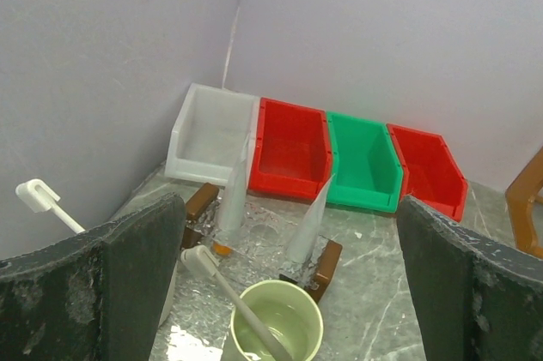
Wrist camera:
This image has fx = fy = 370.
Prompt: From the tips of the fingers, how far is it to the pale green mug? Report lengths in millimetres.
Response: approx. 266 millimetres

